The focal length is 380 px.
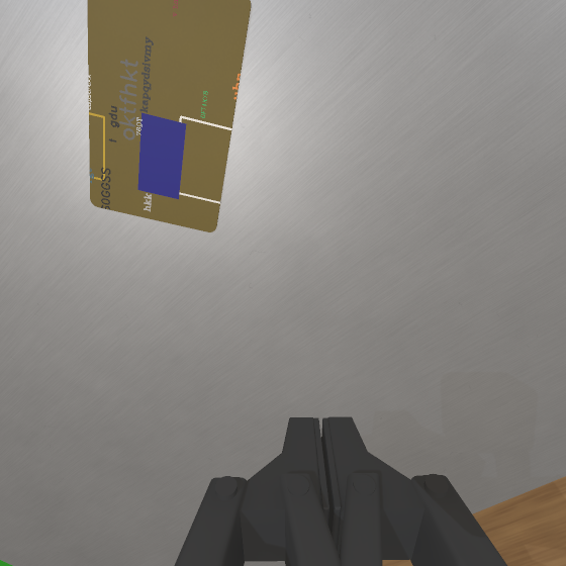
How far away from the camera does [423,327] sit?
185 mm

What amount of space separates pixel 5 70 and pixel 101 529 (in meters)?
0.296

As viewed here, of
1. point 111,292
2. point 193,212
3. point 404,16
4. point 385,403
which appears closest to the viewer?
point 404,16

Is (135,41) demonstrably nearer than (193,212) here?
Yes

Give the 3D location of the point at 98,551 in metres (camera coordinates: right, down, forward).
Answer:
(-0.143, 0.208, 0.292)

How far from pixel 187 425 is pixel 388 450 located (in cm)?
12.2

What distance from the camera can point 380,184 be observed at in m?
0.153

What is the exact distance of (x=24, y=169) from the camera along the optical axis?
0.506 feet

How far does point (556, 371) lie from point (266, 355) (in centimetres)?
15.1

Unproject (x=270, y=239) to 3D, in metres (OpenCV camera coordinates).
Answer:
(-0.006, -0.019, 0.165)

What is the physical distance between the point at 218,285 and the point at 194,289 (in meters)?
0.012

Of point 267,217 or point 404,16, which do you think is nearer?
point 404,16

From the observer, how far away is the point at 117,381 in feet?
0.682

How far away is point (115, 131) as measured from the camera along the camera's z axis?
0.477ft

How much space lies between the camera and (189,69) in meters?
0.135

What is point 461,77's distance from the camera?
5.28 inches

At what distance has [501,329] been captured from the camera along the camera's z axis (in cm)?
18.4

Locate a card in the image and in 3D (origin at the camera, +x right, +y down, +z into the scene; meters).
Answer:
(163, 105), at (-0.045, -0.066, 0.141)
